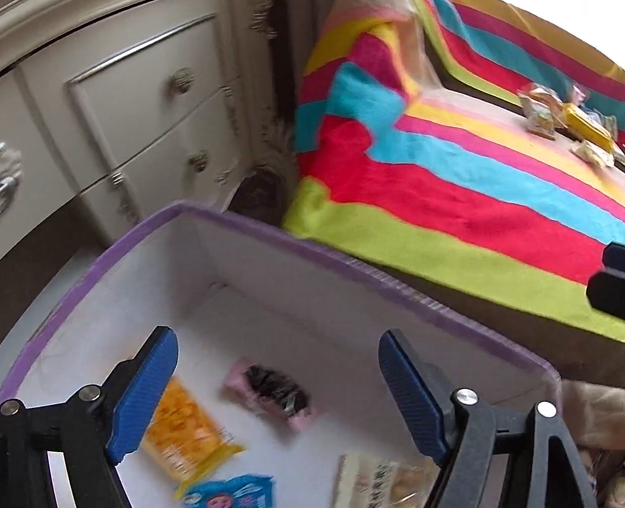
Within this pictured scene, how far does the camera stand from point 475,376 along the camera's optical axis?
0.178 meters

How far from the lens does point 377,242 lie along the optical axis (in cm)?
21.3

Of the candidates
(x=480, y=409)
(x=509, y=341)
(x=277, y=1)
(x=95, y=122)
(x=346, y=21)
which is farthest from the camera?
(x=277, y=1)

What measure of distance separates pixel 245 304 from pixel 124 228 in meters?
0.171

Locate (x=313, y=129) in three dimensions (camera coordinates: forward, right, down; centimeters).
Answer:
(34.5, 0.3, -14.6)

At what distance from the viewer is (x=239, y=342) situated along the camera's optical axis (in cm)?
26.2

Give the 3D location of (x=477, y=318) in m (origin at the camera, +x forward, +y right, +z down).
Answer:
(0.181, 0.110, 0.042)

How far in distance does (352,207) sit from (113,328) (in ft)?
0.712

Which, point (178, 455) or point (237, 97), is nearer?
point (178, 455)

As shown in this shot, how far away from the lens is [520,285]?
193mm

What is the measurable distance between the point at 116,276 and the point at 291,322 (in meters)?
0.153

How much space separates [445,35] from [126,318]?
0.597 metres

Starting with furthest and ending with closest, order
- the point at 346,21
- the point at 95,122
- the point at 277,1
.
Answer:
the point at 277,1 > the point at 346,21 > the point at 95,122

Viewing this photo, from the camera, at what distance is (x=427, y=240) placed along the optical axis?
21.5 centimetres

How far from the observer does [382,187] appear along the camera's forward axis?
243 mm

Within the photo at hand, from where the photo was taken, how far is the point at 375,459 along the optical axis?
0.651 feet

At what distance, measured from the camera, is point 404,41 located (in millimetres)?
284

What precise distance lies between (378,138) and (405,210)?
0.239 ft

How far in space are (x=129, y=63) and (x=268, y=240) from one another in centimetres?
22.0

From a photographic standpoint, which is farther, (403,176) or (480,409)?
(403,176)

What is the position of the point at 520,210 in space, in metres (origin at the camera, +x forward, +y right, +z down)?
(0.237, 0.193, -0.038)

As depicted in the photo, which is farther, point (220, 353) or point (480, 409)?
point (220, 353)

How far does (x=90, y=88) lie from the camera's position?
0.628ft
